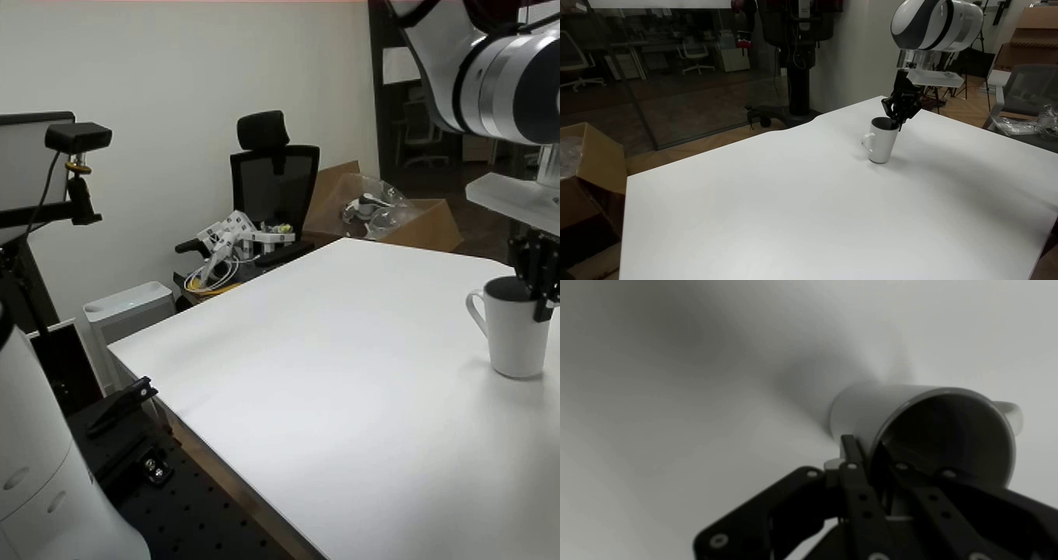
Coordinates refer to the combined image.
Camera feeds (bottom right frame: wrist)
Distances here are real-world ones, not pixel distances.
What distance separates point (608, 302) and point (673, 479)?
6.27 inches

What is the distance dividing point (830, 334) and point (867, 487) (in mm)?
183

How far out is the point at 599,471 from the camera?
0.259 m

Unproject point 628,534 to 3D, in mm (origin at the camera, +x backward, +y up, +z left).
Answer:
(-280, -111, 179)

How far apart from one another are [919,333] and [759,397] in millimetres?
161

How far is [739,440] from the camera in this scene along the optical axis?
0.270 meters

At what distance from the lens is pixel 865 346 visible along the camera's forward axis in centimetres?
26.3

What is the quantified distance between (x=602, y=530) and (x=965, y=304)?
405 millimetres

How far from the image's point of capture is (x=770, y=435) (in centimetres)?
27.3

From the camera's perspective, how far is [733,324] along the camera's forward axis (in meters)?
0.242

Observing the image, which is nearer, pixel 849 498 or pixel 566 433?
pixel 849 498

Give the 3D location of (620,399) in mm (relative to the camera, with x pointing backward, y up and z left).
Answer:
(-245, 19, 163)

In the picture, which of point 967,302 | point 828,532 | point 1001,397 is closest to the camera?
point 828,532

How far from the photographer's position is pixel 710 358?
0.246m

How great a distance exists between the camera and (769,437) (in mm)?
273

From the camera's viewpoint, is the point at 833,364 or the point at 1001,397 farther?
the point at 1001,397

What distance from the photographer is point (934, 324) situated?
0.266 meters
